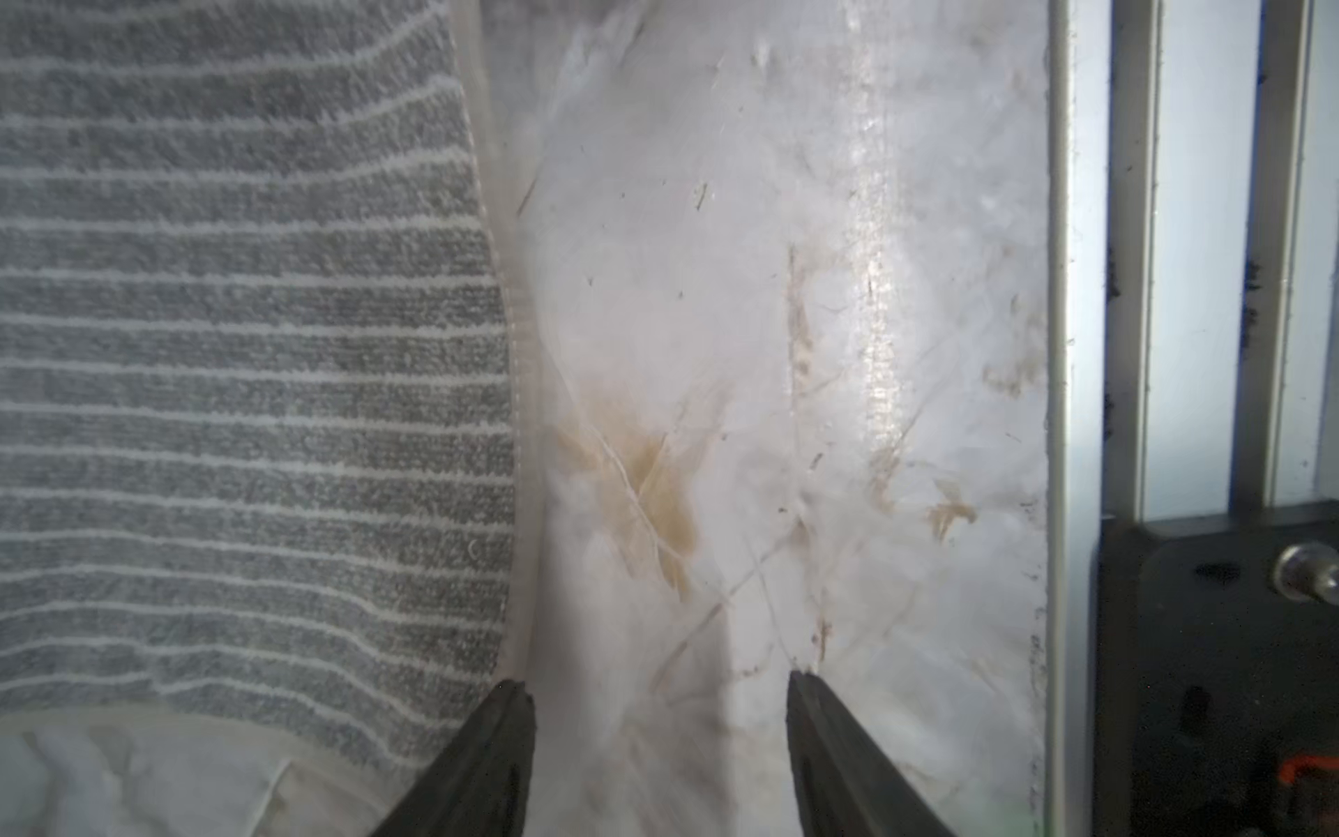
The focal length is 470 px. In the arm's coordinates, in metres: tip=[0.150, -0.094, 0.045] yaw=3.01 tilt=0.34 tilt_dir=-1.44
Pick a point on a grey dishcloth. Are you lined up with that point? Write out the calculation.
Grey dishcloth: pixel (258, 425)
Going straight down, the gripper lands at: (675, 599)
Error right in the picture: about -0.117 m
Error up in the picture: about 0.047 m
Picture right, in the arm's axes = (cos(yaw), sin(yaw)) = (cos(3.01), sin(3.01)) = (-0.991, 0.131)
Picture up, in the arm's axes = (-sin(yaw), cos(yaw)) = (-0.131, -0.991)
Move = error right * picture right + error up * picture up = -0.117 * (-0.991, 0.131) + 0.047 * (-0.131, -0.991) = (0.110, -0.062) m
New position = tip + move = (0.150, -0.094) + (0.110, -0.062) = (0.260, -0.156) m
Length of the move = sqrt(0.110^2 + (-0.062)^2) = 0.126 m
Lined up (within 0.02 m)? 0.126 >= 0.02, so no
